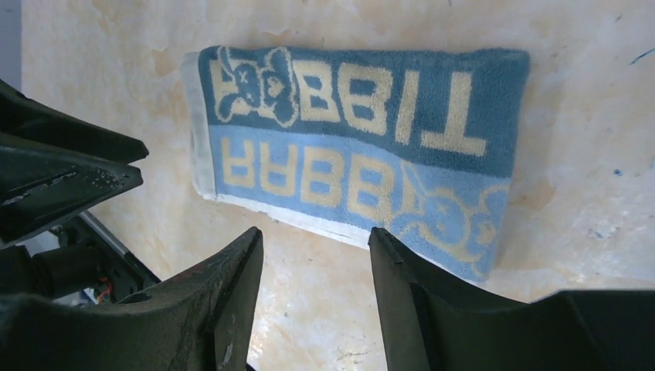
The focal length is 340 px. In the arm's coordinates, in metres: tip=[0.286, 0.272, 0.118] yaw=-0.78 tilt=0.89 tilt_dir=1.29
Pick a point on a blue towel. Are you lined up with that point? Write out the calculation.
Blue towel: pixel (351, 141)
Going straight down, the gripper lands at: (385, 206)
Error right in the image ≈ -0.023 m
Error up in the image ≈ 0.043 m
Image right, in the arm's axes = (cos(yaw), sin(yaw)) = (cos(-0.78), sin(-0.78)) = (0.711, -0.703)
Image up, in the arm's axes = (-sin(yaw), cos(yaw)) = (0.703, 0.711)
Move = error right * image right + error up * image up = -0.023 * (0.711, -0.703) + 0.043 * (0.703, 0.711) = (0.014, 0.047) m
New position = tip + move = (0.286, 0.272) + (0.014, 0.047) = (0.300, 0.319) m
Distance to move = sqrt(0.014^2 + 0.047^2) = 0.049 m
Lined up (within 0.02 m)? 0.049 >= 0.02, so no
